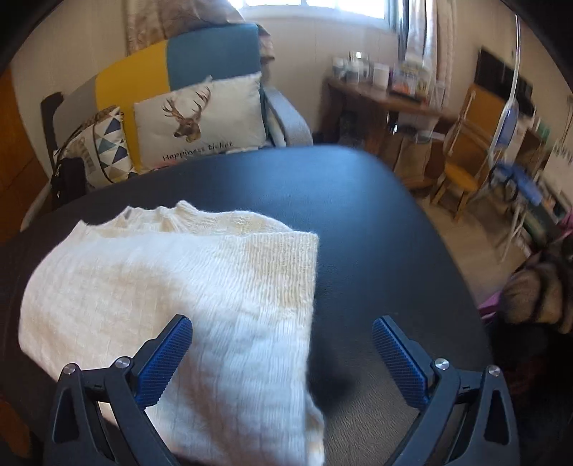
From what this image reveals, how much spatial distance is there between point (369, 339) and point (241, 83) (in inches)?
33.21

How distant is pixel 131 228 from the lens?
0.26 meters

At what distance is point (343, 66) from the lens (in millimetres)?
773

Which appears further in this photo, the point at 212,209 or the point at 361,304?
the point at 212,209

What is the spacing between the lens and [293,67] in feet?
2.83

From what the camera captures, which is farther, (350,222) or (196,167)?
(196,167)

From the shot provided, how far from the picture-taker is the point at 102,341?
0.512 ft

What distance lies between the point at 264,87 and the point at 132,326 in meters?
0.99

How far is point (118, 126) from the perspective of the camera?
60.0 centimetres

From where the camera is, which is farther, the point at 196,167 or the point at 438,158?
the point at 438,158

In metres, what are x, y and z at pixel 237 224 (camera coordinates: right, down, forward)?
(-0.051, -0.029, 0.255)

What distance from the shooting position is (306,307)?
0.18 m

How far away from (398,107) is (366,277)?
2.492 ft

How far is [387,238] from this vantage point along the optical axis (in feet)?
0.80

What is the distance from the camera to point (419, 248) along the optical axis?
233mm

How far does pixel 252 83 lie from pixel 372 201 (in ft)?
2.25

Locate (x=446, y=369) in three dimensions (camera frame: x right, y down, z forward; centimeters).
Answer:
(6.3, 4.6, 5.8)

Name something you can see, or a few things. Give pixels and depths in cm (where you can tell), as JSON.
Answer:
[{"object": "black table", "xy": [376, 233], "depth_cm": 24.8}, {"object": "furry dark garment", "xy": [537, 297]}, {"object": "cluttered wooden desk", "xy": [383, 96], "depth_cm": 64.0}]
